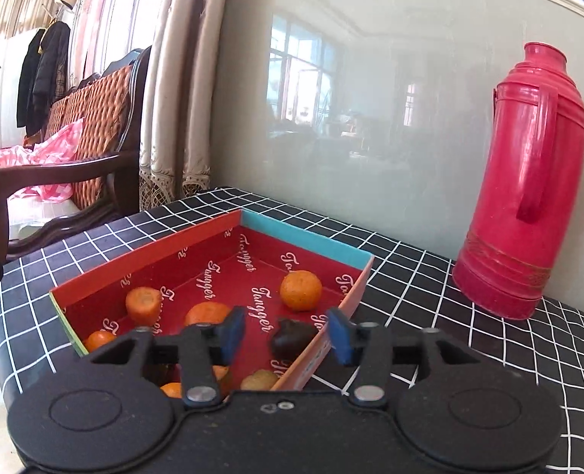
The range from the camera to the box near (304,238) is 30.9 centimeters.
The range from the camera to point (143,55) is 59.2 centimeters.
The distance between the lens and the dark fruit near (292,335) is 20.1 centimeters.
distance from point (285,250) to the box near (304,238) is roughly 2.9 centimeters
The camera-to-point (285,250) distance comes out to 32.4 centimeters.
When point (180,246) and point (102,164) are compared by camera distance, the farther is point (102,164).
